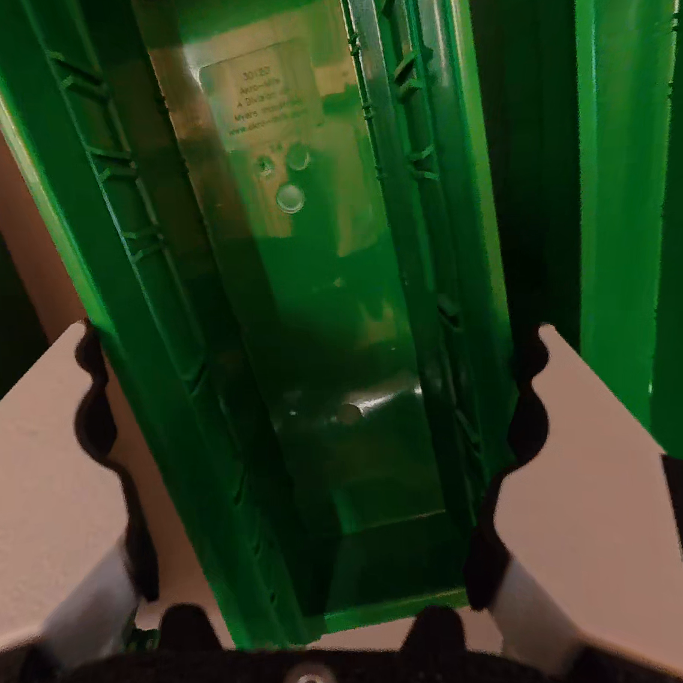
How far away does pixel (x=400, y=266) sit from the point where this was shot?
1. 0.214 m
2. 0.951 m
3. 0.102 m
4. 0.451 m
1
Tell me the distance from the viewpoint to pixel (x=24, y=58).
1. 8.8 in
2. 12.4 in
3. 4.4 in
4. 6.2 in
3
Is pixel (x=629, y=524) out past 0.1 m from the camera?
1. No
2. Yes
1
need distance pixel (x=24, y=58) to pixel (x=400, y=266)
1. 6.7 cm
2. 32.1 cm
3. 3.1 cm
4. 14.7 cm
4
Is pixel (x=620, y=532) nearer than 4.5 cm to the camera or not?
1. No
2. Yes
1
